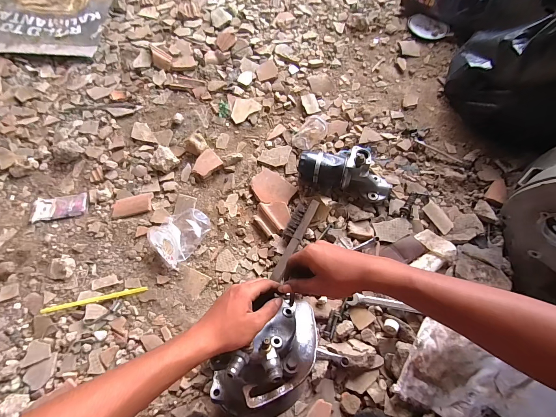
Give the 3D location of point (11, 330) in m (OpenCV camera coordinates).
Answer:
(-0.524, 0.240, 0.541)

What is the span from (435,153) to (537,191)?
44.3cm

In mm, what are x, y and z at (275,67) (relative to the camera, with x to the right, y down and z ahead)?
(-7, -446, 873)

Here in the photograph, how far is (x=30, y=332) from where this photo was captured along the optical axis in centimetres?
54.5

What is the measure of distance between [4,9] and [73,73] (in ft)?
1.253

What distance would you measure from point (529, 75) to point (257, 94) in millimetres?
682

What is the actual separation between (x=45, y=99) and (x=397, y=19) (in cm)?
116.8

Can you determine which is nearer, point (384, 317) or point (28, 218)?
point (384, 317)

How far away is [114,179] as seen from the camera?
70.0 centimetres

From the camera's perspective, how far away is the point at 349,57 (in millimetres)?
915

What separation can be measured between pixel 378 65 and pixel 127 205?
2.824 ft

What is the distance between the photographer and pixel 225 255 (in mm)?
628

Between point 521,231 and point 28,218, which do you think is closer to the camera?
point 521,231

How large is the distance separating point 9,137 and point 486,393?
4.049ft

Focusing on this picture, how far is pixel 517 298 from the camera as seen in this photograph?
0.267 metres

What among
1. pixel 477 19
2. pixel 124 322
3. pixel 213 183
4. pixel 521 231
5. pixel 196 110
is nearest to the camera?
pixel 521 231

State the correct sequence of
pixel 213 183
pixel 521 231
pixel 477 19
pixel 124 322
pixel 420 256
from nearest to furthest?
pixel 521 231
pixel 124 322
pixel 420 256
pixel 213 183
pixel 477 19

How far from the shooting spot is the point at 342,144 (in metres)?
0.762

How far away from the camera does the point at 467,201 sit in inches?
28.02

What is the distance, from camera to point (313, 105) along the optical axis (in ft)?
2.692

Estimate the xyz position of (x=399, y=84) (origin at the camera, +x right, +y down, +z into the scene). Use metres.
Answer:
(0.385, -0.390, 0.863)

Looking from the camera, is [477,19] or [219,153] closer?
[219,153]

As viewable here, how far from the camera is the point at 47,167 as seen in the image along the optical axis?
718mm
